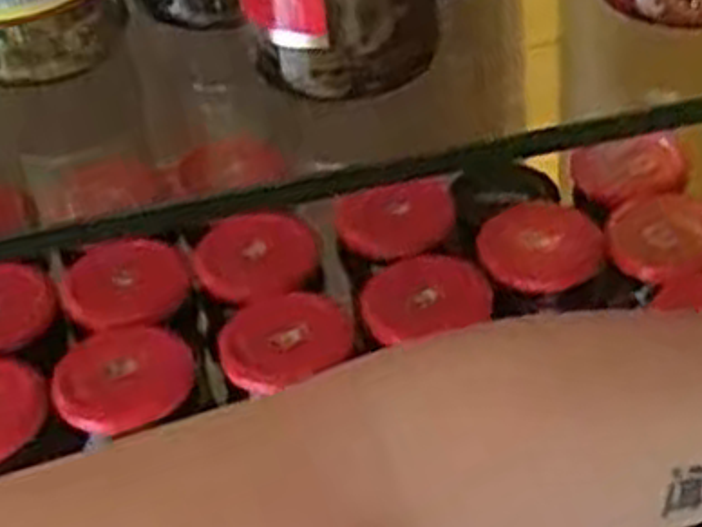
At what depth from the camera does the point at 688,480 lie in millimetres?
402

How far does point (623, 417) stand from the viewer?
387 millimetres

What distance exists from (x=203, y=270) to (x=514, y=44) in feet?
0.880

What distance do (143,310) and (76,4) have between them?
22.1 cm

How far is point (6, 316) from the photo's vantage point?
0.675 meters

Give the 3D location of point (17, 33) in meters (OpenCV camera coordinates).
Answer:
(-0.119, -0.083, 0.461)

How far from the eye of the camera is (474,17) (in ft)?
2.639

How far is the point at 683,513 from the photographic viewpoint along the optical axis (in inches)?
16.09

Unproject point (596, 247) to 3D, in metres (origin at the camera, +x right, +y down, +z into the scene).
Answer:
(0.130, -0.009, 0.660)

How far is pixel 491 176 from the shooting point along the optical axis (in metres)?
0.708

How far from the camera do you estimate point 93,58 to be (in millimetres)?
476

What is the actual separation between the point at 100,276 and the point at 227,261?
0.067 m

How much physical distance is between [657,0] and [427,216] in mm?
247

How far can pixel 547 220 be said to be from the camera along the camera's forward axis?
2.255 ft

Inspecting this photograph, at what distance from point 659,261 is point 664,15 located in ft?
0.674

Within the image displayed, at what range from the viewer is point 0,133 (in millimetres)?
496

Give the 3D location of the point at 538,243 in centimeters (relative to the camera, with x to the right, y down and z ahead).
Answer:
(10.1, -1.1, 67.2)
